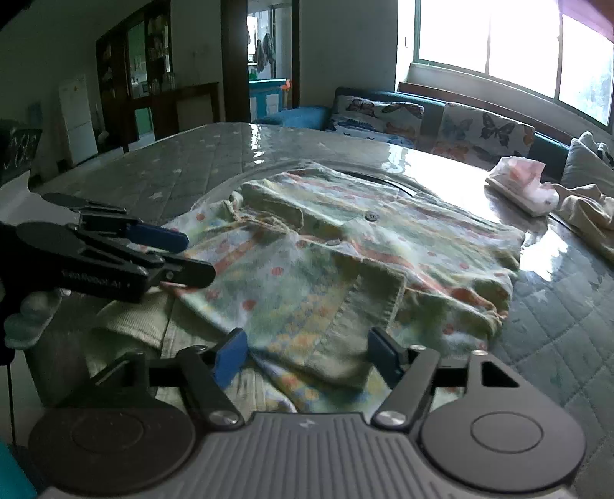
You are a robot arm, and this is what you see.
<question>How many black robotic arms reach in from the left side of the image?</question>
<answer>One arm</answer>
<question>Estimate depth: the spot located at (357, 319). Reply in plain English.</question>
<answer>Looks like 17.8 cm.</answer>
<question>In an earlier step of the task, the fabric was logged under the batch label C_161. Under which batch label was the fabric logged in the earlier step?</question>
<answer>C_161</answer>
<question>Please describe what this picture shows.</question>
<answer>A robot's black gripper is positioned before a crumpled, multicoloured piece of fabric on a table, with another robotic arm at the left and a sofa beneath a window in the background.</answer>
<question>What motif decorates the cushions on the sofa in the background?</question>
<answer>The cushions are printed with butterflies.</answer>
